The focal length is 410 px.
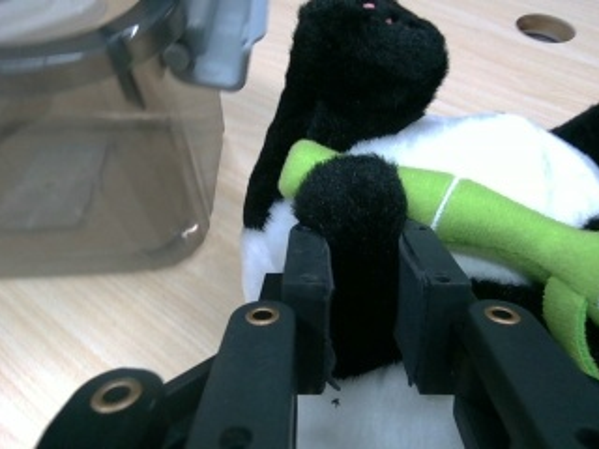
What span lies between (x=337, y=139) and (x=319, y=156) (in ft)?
0.05

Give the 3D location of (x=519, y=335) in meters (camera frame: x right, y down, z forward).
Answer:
(0.033, 0.017, 0.060)

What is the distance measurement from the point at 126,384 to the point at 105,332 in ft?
0.50

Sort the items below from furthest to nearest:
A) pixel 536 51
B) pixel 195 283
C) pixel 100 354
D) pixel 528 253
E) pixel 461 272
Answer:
1. pixel 536 51
2. pixel 195 283
3. pixel 100 354
4. pixel 528 253
5. pixel 461 272

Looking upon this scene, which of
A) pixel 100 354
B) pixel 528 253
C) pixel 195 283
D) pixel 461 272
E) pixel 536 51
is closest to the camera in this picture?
pixel 461 272

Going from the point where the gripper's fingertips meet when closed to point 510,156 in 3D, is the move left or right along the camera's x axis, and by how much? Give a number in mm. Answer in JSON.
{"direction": "right", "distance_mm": 45}

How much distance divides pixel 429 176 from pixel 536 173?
39 millimetres

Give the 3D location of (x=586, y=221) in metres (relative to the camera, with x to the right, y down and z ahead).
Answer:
(0.077, -0.001, 0.104)

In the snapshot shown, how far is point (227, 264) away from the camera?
8.44 inches

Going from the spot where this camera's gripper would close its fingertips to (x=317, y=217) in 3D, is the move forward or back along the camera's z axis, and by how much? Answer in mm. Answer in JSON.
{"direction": "back", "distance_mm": 21}

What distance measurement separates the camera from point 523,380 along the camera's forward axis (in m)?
0.05

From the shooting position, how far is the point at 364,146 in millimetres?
123

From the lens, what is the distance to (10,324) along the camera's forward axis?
0.20 meters

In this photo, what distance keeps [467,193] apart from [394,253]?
0.02 metres

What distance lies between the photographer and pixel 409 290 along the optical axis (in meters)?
0.08

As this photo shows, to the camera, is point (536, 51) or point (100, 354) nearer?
point (100, 354)

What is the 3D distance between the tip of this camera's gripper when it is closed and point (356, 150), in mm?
31

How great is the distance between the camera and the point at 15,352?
0.624ft

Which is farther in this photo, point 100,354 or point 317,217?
point 100,354

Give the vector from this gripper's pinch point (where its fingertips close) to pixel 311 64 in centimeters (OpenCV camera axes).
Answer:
(-1.1, -5.1, 0.2)

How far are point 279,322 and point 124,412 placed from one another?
0.080ft

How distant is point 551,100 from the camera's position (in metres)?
0.29

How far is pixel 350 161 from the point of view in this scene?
94mm

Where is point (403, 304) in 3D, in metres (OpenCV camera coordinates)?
(0.021, 0.016, 0.082)

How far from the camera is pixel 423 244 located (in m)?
0.08
